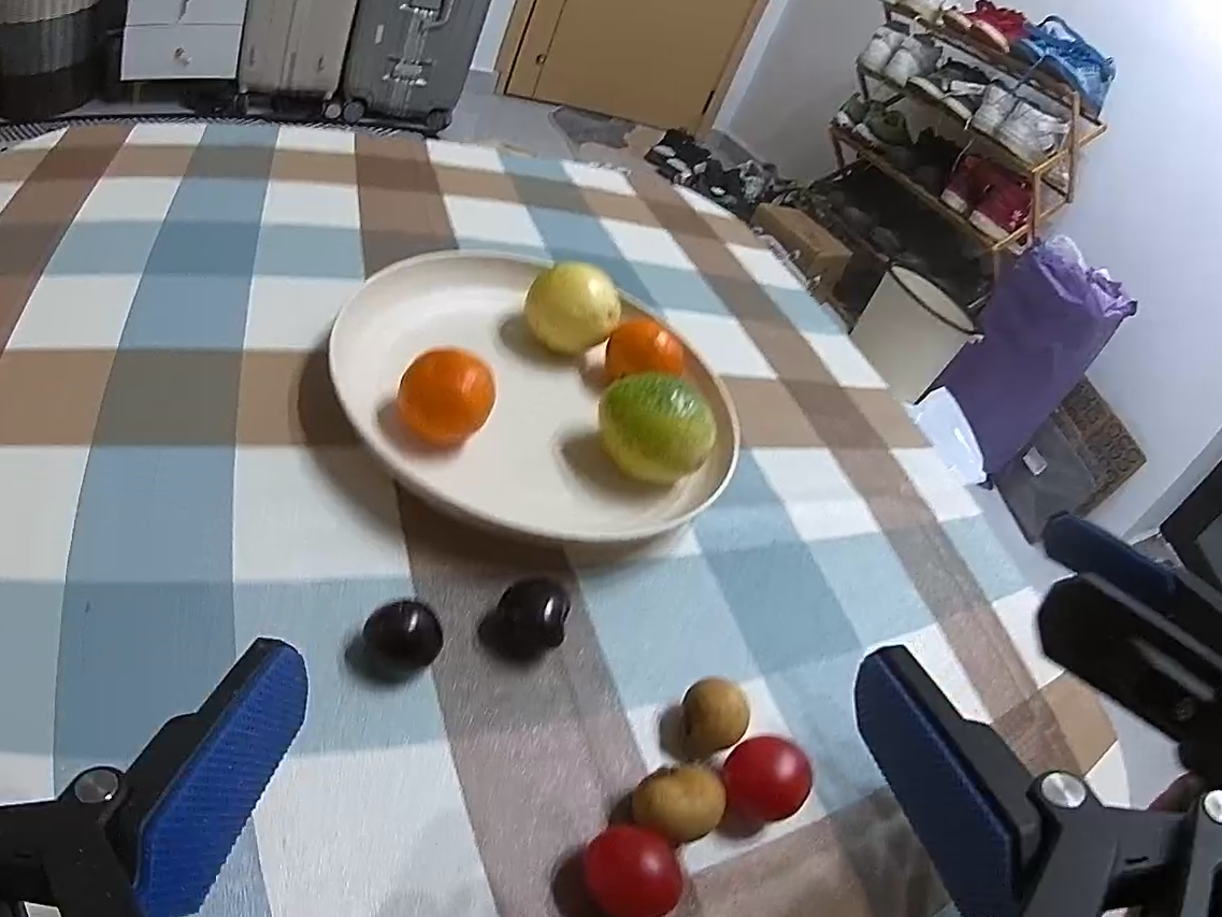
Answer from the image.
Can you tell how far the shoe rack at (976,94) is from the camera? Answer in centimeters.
around 119.7 centimeters
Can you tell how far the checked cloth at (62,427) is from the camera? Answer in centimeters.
around 21.2 centimeters
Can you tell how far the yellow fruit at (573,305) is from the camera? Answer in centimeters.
around 32.4 centimeters
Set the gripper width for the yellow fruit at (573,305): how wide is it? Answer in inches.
around 2.0 inches
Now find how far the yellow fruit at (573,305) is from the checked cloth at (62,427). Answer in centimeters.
around 24.6 centimeters
